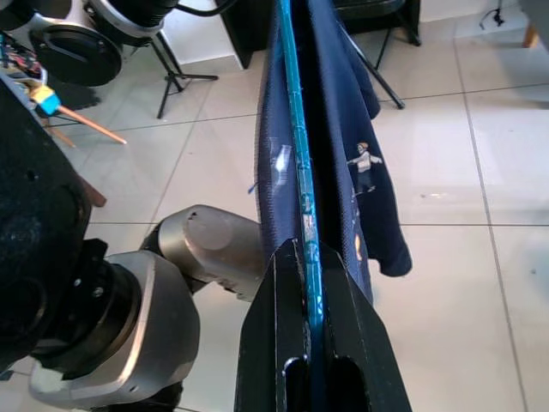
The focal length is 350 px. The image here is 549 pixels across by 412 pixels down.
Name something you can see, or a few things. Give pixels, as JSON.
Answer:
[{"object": "shirt", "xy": [346, 162]}, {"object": "hanger", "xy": [302, 189]}]

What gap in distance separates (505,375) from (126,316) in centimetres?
83.8

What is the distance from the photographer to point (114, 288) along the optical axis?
23.9cm

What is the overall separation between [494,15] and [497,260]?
3.181 feet

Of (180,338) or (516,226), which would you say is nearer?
(180,338)

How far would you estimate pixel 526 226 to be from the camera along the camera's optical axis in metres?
0.89

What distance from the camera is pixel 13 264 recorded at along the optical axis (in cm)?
16.3

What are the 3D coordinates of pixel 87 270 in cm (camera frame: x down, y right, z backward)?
(4.6, -12.3, -22.5)

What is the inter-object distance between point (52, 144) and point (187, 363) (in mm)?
198

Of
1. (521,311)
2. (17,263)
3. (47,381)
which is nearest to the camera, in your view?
(17,263)

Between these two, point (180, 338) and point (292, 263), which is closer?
point (292, 263)

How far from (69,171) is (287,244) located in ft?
0.59

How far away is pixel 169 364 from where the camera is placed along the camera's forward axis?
0.876 feet

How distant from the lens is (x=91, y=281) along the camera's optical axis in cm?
22.6

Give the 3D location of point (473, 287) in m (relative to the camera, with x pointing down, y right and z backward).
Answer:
(0.211, 0.489, -0.848)

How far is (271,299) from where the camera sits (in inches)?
2.86

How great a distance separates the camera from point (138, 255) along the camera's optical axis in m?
0.29

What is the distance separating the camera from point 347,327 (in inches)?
2.64
